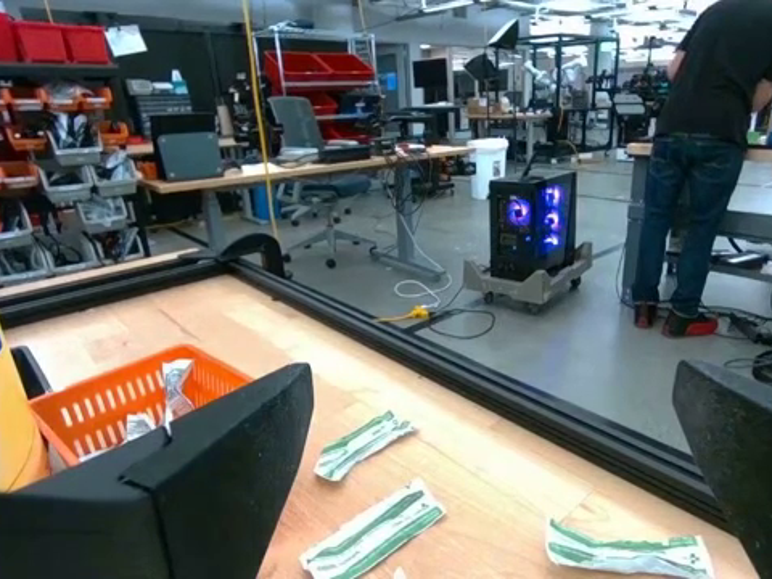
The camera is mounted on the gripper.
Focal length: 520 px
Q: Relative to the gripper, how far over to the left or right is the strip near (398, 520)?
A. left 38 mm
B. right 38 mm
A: A.
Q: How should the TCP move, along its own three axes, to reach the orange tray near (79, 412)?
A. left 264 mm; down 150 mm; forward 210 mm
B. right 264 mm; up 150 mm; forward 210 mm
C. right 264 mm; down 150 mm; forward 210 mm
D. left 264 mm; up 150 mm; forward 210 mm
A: A.
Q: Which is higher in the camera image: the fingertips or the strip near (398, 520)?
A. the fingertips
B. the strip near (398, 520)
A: A.
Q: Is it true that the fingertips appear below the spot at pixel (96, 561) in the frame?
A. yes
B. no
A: B.
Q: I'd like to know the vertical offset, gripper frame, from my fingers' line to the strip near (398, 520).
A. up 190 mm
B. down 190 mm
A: B.
